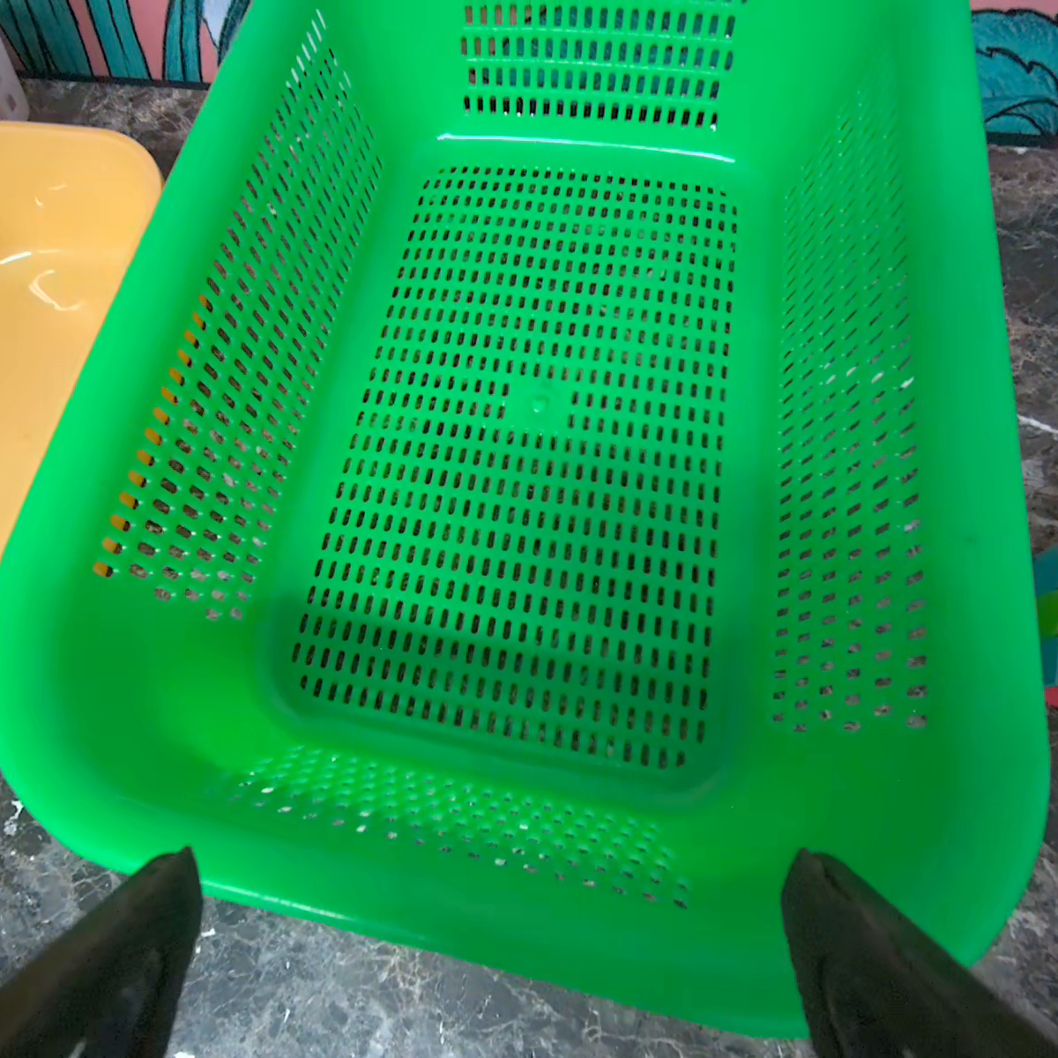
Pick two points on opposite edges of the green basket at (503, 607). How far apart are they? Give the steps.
Physical size ≈ 26.8 cm
Edges: (21, 517), (1023, 517)
Apparent size = 1023 - 21 = 1002 px
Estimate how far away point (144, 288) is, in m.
0.20
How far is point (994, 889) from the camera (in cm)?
12.4
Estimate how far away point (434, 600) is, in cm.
25.0
